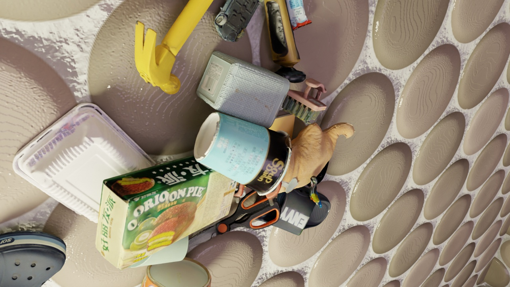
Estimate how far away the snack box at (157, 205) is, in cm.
57.0
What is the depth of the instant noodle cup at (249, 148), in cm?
55.8
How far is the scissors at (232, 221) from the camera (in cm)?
74.1
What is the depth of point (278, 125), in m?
0.715
